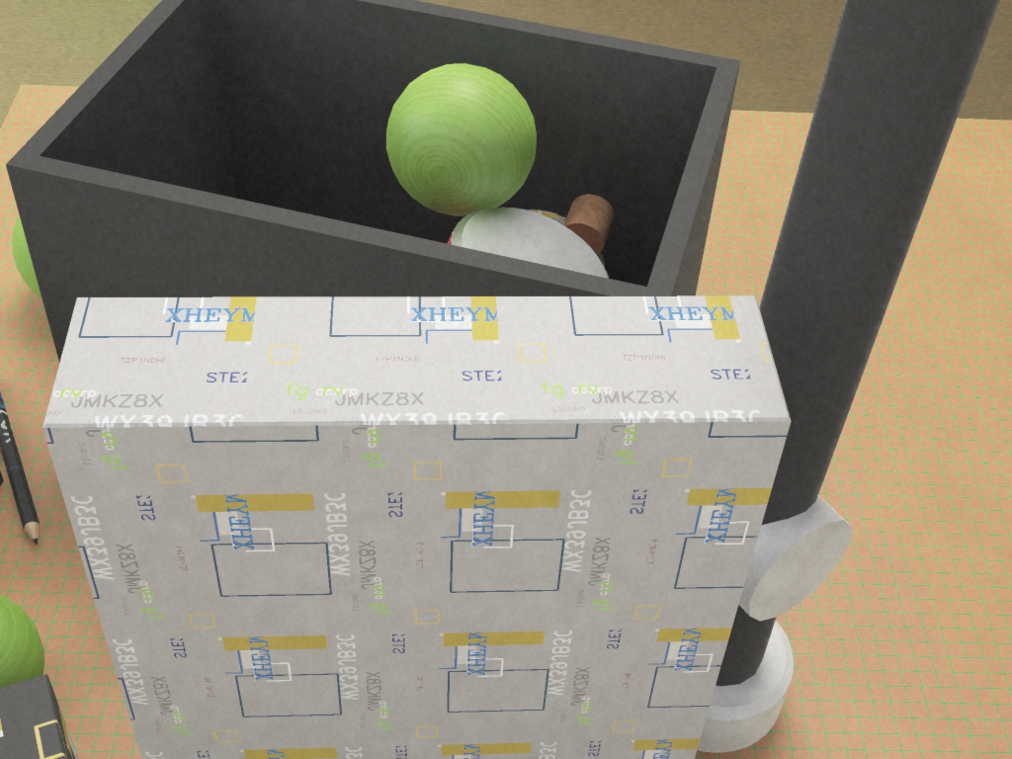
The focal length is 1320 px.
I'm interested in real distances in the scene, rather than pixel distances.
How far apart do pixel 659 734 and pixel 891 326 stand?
39.0cm

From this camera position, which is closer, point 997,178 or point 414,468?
point 414,468

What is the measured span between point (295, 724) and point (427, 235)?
0.397 meters

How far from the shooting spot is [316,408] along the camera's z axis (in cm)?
36.1

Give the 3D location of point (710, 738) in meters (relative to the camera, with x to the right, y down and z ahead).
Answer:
(0.089, 0.156, 0.575)

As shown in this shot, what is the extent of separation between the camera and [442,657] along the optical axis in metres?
0.441

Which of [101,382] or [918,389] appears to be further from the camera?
[918,389]

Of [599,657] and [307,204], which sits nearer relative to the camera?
[599,657]

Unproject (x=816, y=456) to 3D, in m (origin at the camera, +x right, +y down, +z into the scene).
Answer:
(0.111, 0.027, 0.471)

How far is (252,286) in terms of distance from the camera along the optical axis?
1.961 ft

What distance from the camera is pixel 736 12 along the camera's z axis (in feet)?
7.747

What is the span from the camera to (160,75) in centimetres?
68.9

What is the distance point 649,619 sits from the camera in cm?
43.1

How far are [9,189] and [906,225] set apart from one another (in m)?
0.632

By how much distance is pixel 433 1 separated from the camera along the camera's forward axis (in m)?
2.342

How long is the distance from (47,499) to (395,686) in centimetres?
29.7

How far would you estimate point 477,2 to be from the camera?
2.346 metres
